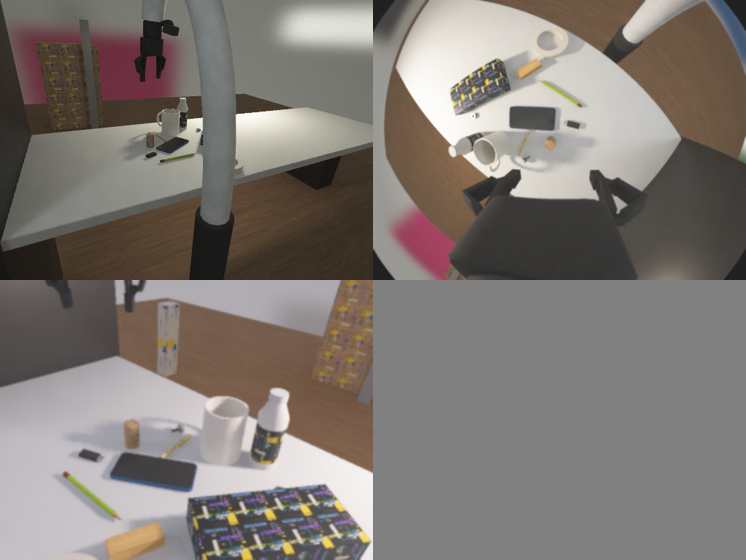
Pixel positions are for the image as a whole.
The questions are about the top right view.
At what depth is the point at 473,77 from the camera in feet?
1.088

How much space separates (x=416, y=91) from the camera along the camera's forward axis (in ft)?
1.273

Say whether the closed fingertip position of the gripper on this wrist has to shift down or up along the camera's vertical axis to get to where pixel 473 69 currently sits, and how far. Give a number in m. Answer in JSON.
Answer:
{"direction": "up", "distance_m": 0.294}

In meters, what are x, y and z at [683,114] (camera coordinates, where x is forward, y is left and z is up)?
(1.137, -1.549, 0.316)

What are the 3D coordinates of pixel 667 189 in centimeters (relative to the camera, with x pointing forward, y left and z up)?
(34.3, -37.9, -17.6)

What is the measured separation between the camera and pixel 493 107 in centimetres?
39.8

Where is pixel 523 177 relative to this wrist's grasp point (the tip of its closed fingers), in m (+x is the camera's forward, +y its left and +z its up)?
(0.303, 0.123, -0.096)

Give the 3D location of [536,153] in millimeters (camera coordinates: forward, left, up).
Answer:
(429, 75, -44)

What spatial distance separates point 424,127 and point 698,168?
2857 millimetres

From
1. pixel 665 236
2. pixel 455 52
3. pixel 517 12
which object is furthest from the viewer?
pixel 455 52

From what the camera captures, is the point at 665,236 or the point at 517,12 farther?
the point at 517,12

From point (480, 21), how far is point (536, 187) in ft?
2.278

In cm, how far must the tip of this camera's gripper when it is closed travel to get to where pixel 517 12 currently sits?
53.9

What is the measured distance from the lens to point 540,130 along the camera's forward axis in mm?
410

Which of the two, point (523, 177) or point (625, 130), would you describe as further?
point (523, 177)

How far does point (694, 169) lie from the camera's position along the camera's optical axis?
271 millimetres

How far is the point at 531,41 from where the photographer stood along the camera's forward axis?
32.1 cm

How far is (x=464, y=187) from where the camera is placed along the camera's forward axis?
1.543 m

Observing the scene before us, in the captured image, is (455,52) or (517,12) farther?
(455,52)

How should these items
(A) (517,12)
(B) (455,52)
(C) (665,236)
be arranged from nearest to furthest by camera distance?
(C) (665,236) → (A) (517,12) → (B) (455,52)

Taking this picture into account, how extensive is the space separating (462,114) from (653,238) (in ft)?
2.574

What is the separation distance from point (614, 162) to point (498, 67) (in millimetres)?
477

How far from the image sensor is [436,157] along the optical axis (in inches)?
57.51

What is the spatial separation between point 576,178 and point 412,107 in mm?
2891

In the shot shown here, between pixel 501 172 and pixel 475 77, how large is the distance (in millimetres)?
340

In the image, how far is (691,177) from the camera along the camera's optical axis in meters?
0.271

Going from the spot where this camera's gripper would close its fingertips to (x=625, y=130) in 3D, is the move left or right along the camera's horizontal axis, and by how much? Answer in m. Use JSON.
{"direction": "right", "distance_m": 0.219}
